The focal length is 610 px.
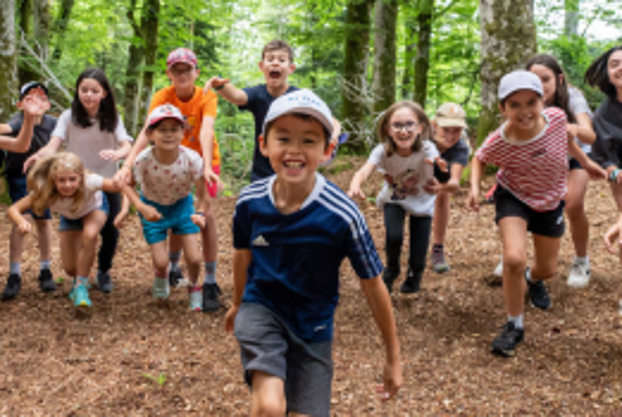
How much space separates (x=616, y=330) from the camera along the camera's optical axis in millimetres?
4786

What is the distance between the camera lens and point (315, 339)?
2.87 meters

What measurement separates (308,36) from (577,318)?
9.09 meters

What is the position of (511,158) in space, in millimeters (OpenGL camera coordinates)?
(1451, 400, -4619)

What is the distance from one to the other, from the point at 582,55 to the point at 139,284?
11449 millimetres

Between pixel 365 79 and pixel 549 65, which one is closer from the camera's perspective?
pixel 549 65

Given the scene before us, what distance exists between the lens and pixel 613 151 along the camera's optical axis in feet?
17.9

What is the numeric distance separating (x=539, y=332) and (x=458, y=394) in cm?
112

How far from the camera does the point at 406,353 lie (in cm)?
454

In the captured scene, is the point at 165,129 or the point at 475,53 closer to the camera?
the point at 165,129

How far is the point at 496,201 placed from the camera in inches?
191

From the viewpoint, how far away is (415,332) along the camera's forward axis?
4.89 meters

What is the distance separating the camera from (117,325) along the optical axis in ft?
16.4

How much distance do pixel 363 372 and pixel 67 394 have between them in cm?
197

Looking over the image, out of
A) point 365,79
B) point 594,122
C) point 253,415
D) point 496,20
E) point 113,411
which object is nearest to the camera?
point 253,415

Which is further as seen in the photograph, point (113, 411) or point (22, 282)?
point (22, 282)

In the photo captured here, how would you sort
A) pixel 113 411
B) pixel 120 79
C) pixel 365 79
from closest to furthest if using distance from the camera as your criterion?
1. pixel 113 411
2. pixel 365 79
3. pixel 120 79

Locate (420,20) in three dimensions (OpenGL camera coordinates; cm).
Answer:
(253, 451, -1421)

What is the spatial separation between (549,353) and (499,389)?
2.08 ft

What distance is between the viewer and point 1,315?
506cm

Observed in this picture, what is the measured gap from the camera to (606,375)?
4.18 m

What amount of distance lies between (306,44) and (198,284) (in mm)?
8660

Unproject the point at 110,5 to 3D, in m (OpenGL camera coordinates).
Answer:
(-5.65, 5.72, -16.05)
